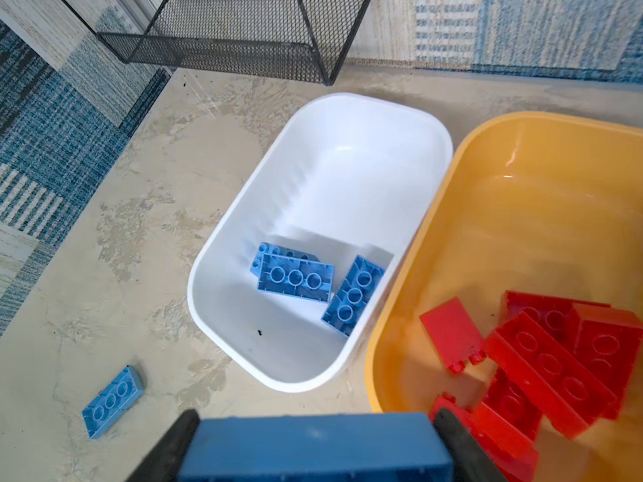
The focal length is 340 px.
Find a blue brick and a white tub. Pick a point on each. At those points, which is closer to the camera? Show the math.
Blue brick: at (354, 294), depth ≈ 28.8 cm
White tub: at (337, 193), depth ≈ 36.0 cm
Depths: 28.8 < 36.0
Answer: blue brick
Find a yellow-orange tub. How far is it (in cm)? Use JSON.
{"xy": [585, 209], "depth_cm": 27.2}
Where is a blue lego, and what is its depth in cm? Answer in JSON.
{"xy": [324, 480], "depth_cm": 6.8}
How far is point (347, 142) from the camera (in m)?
0.364
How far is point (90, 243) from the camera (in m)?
0.462
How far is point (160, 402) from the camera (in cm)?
33.4
